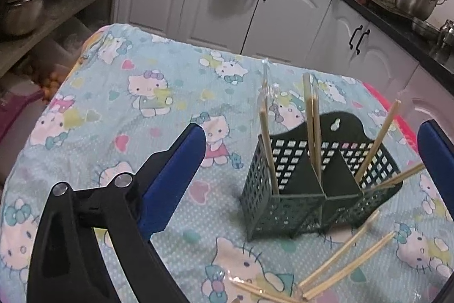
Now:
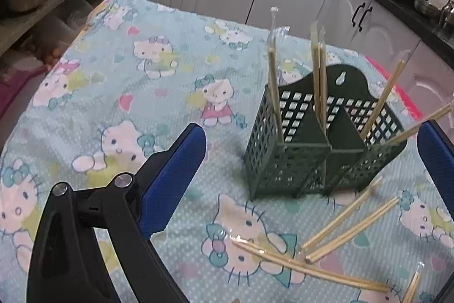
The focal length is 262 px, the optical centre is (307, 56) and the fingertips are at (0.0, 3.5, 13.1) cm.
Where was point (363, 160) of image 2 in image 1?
[359, 202]
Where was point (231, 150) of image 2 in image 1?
[227, 192]
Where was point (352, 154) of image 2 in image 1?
[348, 199]
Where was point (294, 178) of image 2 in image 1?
[290, 221]
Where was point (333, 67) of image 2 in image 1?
[327, 115]
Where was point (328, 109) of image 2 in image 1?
[323, 153]
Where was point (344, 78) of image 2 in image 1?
[338, 124]
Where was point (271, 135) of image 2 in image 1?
[265, 188]
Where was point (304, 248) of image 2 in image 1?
[301, 287]
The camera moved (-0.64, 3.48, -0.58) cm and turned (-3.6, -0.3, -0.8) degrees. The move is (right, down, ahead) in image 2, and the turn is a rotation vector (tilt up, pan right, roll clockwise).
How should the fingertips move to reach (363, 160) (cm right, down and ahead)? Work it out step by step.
In image 1: (359, 202)
Lens distortion: too large to triangulate
Depth by eye: about 29.4 cm
Right of the camera: about 6.8 cm
Down from the camera: about 12.6 cm
Offset = (right, down, depth) - fingertips = (6.8, 12.6, 29.4) - (0.0, 3.5, 13.1) = (6.8, 9.1, 16.3) cm
Between the fingers? no
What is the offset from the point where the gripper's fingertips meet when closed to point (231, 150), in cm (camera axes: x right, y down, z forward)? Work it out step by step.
In image 1: (227, 192)
Lens distortion: too large to triangulate
Depth by eye: about 31.5 cm
Right of the camera: about -10.0 cm
Down from the camera: about 12.2 cm
Offset = (right, down, depth) - fingertips = (-10.0, 12.2, 31.5) - (0.0, 3.5, 13.1) = (-10.0, 8.7, 18.4) cm
Between the fingers? no
